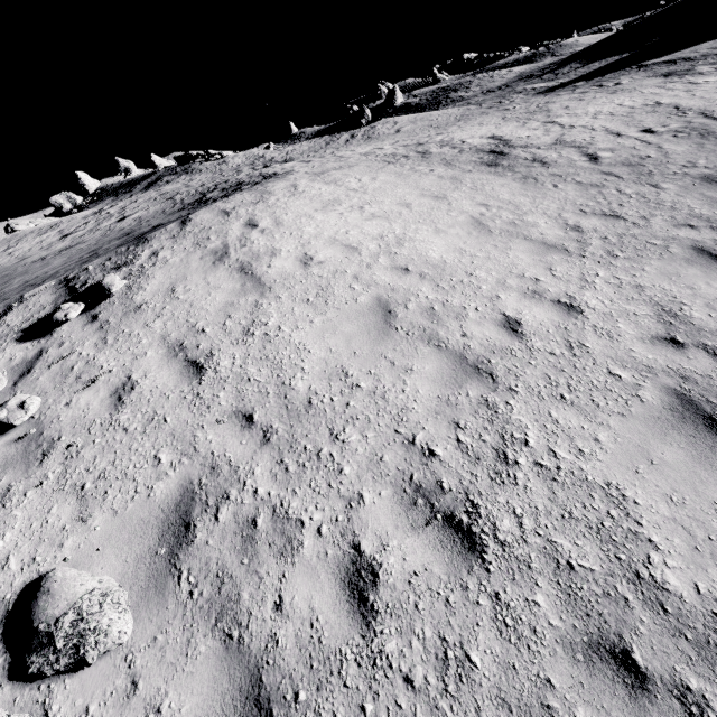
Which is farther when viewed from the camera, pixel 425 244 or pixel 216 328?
pixel 425 244

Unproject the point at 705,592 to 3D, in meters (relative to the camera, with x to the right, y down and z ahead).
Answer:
(2.81, 1.90, 2.91)

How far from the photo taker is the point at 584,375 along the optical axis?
4.70 meters

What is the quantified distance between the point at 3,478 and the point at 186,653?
11.0 ft

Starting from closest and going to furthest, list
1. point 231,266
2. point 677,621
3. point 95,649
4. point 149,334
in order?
point 677,621
point 95,649
point 149,334
point 231,266

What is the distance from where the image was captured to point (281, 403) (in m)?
4.80

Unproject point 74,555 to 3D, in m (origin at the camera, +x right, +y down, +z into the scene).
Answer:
(-2.91, 2.01, 3.67)

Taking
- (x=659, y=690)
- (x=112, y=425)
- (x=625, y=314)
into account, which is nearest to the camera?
(x=659, y=690)

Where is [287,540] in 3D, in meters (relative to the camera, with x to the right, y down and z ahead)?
(-0.71, 1.83, 3.60)

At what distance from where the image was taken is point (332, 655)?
2.94m

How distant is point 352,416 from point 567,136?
1613cm

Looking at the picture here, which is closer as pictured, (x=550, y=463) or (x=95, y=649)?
(x=95, y=649)

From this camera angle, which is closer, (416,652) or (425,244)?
(416,652)

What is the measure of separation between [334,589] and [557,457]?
268 cm

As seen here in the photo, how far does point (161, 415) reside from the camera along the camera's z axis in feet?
15.9

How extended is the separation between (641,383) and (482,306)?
2.39 metres

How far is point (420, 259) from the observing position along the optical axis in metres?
7.20

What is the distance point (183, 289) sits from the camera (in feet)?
23.1

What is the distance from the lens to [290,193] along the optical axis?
1116 centimetres

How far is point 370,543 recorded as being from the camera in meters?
3.49

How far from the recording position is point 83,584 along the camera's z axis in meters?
3.38

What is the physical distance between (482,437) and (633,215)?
7.29m

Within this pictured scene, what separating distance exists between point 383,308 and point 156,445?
3.90 m
